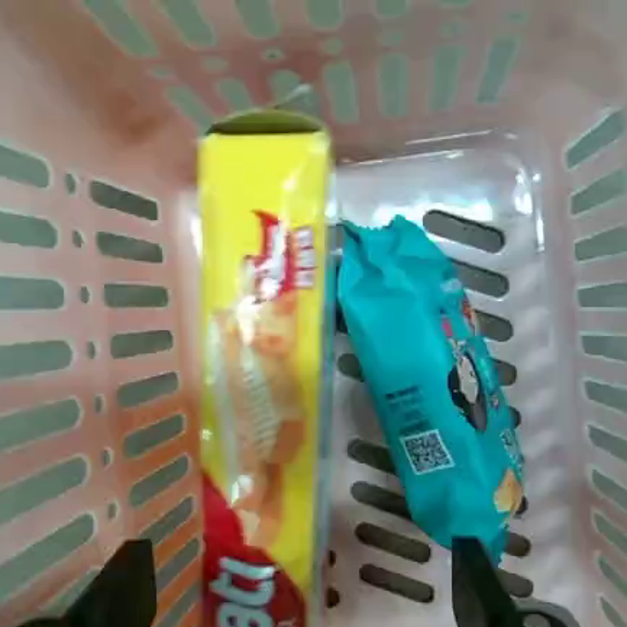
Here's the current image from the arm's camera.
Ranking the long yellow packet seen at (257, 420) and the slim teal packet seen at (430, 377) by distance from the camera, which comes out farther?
The slim teal packet.

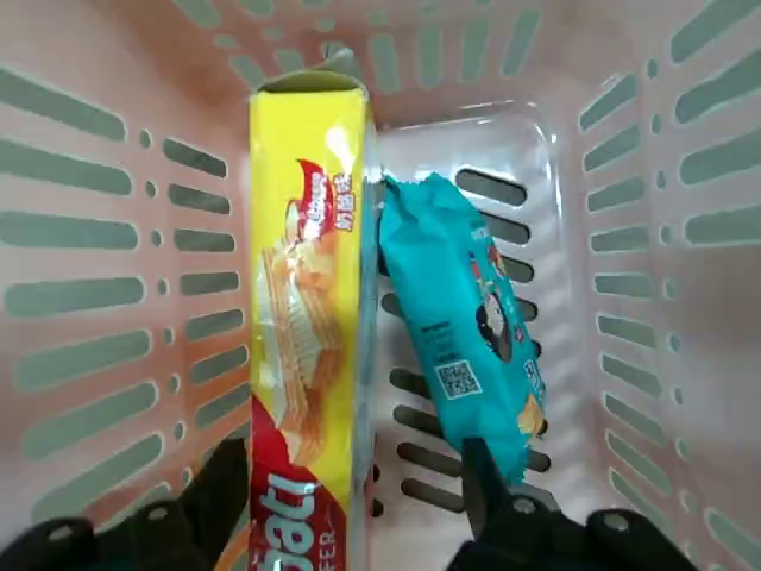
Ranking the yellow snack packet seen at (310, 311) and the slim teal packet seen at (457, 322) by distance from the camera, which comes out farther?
The slim teal packet.

